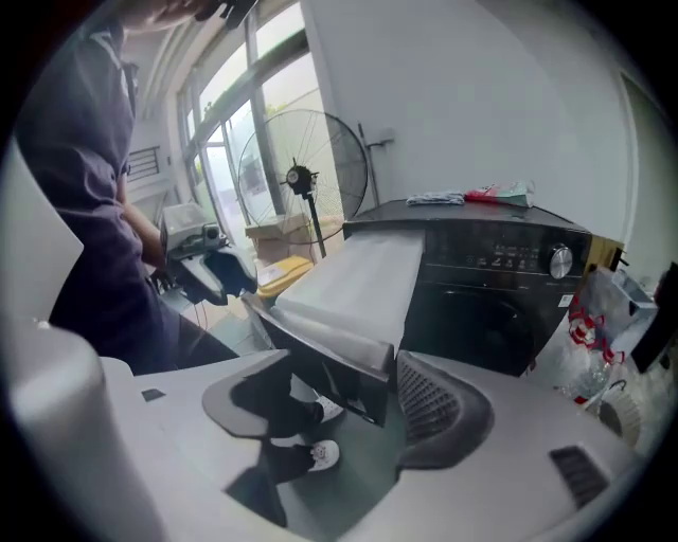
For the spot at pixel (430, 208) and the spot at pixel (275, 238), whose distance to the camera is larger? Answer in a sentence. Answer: Of the spot at pixel (430, 208) and the spot at pixel (275, 238), the camera is farther from the spot at pixel (275, 238).
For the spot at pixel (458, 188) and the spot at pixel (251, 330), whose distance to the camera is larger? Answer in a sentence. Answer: Of the spot at pixel (458, 188) and the spot at pixel (251, 330), the camera is farther from the spot at pixel (251, 330).
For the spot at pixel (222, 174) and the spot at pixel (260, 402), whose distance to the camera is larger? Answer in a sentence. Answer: Of the spot at pixel (222, 174) and the spot at pixel (260, 402), the camera is farther from the spot at pixel (222, 174).
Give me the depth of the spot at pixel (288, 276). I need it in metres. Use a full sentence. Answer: The distance between the camera and the spot at pixel (288, 276) comes out to 0.930 meters.
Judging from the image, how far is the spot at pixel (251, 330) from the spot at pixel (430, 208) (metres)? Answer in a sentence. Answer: The 3D distance between the spot at pixel (251, 330) and the spot at pixel (430, 208) comes to 1.686 meters.
